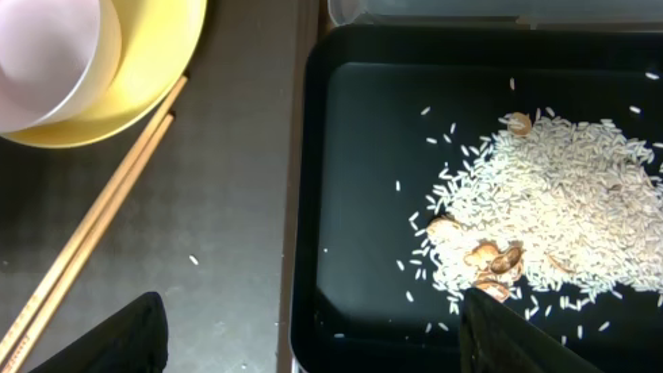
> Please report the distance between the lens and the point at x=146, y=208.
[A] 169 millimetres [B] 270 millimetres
[B] 270 millimetres
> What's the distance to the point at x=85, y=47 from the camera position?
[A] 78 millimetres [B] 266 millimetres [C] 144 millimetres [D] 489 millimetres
[B] 266 millimetres
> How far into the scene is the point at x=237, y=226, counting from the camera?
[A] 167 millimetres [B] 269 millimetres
[B] 269 millimetres
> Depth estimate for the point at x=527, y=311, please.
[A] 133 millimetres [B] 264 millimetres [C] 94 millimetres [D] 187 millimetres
[B] 264 millimetres
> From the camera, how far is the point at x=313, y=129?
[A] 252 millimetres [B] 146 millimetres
[A] 252 millimetres
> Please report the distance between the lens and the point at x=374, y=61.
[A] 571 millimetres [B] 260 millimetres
[B] 260 millimetres
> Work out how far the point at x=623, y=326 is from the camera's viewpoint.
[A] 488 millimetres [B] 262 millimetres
[B] 262 millimetres
